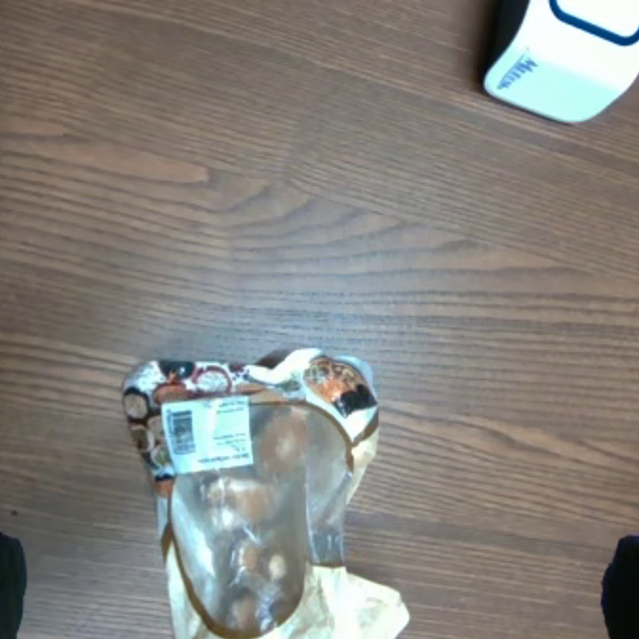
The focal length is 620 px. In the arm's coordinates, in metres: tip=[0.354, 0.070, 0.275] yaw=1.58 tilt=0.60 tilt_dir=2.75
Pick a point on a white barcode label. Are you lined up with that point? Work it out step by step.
White barcode label: at (206, 425)
Where the gripper would land if lowered straight down: (187, 446)
Error right in the picture ≈ 0.010 m
Error up in the picture ≈ 0.012 m
Picture right, in the arm's axes = (cos(yaw), sin(yaw)) = (cos(1.58), sin(1.58)) = (-0.009, 1.000)
Picture up, in the arm's axes = (-sin(yaw), cos(yaw)) = (-1.000, -0.009)
Move = error right × picture right + error up × picture up = 0.010 × (-0.009, 1.000) + 0.012 × (-1.000, -0.009) = (-0.012, 0.010) m
Goal = tip + move = (0.354, 0.070) + (-0.012, 0.010) = (0.342, 0.080) m
Distance to move = √((-0.012)² + 0.010²) = 0.016 m
Lined up (within 0.02 m)? 0.016 < 0.02, so yes
